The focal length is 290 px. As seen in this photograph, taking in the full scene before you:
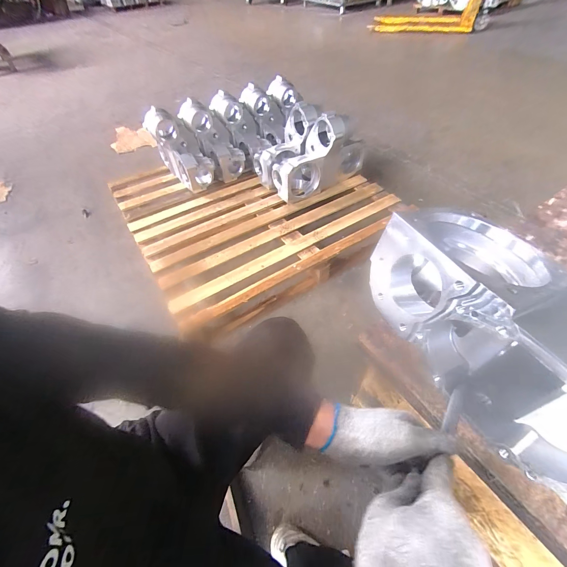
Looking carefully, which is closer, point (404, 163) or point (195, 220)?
point (195, 220)

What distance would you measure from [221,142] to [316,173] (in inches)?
20.04

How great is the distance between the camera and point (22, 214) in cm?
153.5

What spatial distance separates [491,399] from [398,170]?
64.51 inches

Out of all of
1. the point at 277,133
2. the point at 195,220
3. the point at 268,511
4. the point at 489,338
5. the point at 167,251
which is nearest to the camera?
the point at 489,338

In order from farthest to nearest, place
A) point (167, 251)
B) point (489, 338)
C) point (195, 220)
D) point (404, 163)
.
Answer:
point (404, 163) → point (195, 220) → point (167, 251) → point (489, 338)

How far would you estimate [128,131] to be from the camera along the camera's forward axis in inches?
83.31

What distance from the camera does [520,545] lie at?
517 mm

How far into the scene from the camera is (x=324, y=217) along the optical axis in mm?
1255

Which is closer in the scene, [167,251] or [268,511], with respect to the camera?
[268,511]

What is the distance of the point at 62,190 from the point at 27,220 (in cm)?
25.6

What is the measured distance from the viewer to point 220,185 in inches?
55.99

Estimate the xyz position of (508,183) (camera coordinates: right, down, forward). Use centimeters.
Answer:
(121.6, -53.7, 153.9)

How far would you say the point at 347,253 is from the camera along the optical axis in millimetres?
1281

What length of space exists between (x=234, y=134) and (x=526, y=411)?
1.51 meters

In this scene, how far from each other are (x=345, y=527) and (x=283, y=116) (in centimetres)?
171.3

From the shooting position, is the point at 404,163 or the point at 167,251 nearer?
the point at 167,251

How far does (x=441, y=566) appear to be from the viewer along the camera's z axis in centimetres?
19.0

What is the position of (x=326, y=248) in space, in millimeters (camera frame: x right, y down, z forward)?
(169, -139, 1123)

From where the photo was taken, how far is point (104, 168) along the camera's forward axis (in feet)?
6.38

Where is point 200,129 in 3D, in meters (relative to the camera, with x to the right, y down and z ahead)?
(-0.396, -0.737, 1.365)

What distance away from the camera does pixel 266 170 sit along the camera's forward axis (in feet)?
4.46

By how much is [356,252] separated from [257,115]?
0.86m
